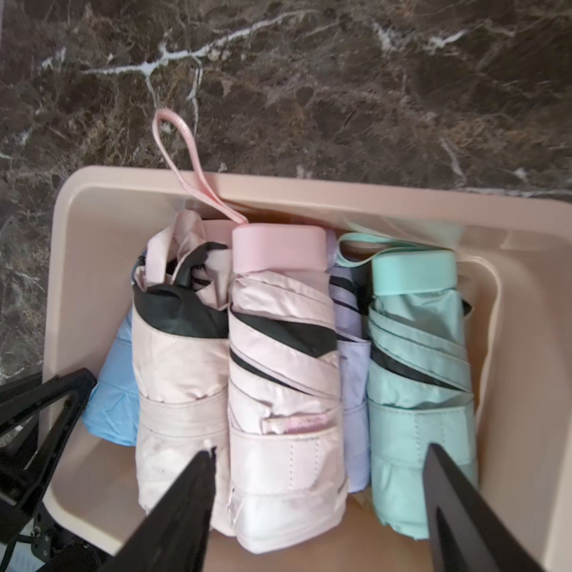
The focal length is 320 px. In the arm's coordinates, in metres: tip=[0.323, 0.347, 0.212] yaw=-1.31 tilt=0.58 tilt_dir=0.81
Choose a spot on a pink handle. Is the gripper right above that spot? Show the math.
Pink handle: pixel (205, 195)
Spot straight below the gripper: (367, 381)
Offset right in the picture ≈ -0.076 m
Offset up in the picture ≈ 0.096 m
Picture right, in the arm's axes = (cos(yaw), sin(yaw)) = (cos(-1.31), sin(-1.31)) = (0.258, -0.966)
Picture up, in the arm's axes = (-sin(yaw), cos(yaw)) = (0.966, 0.258)
Move = offset right × picture right + offset up × picture up = -0.076 × (0.258, -0.966) + 0.096 × (0.966, 0.258) = (0.073, 0.098) m
Goal = tip + move = (0.323, 0.347) + (0.073, 0.098) = (0.396, 0.445) m
Distance to move = √(0.073² + 0.098²) = 0.122 m
Lined up (within 0.02 m)? 0.122 ≥ 0.02, so no
